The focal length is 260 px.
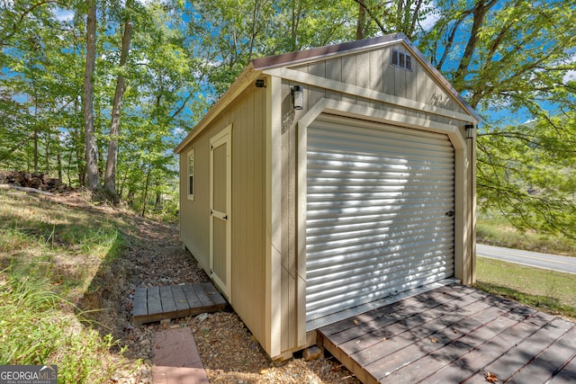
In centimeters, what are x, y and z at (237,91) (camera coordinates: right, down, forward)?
(-58, -114, 293)

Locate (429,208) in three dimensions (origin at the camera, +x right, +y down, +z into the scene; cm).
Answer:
(214, 24, 390)

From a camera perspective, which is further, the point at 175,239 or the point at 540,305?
the point at 175,239

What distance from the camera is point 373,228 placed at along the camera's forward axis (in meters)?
3.25

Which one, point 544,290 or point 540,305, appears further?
point 544,290

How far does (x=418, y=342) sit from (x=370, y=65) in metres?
3.01

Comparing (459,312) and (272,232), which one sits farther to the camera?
(459,312)

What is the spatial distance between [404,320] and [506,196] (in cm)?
553

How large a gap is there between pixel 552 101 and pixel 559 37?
1608 mm

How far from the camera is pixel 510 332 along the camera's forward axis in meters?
2.72

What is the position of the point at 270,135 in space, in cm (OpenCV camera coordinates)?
(-16, -53, 240)

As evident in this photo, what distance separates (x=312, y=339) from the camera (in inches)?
104

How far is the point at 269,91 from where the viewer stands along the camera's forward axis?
2.39 meters

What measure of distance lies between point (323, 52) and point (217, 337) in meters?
3.29

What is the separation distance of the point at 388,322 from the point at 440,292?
1372 mm

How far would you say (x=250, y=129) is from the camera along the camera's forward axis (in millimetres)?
2859

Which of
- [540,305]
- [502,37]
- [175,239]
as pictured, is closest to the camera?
[540,305]

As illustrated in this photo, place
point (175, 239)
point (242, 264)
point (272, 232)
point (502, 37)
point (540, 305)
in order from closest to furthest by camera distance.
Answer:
point (272, 232), point (242, 264), point (540, 305), point (502, 37), point (175, 239)

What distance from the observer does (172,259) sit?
621 cm

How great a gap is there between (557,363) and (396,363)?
4.69 ft

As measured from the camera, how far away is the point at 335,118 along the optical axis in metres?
2.90

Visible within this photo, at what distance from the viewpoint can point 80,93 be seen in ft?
37.6

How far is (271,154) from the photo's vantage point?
93.8 inches
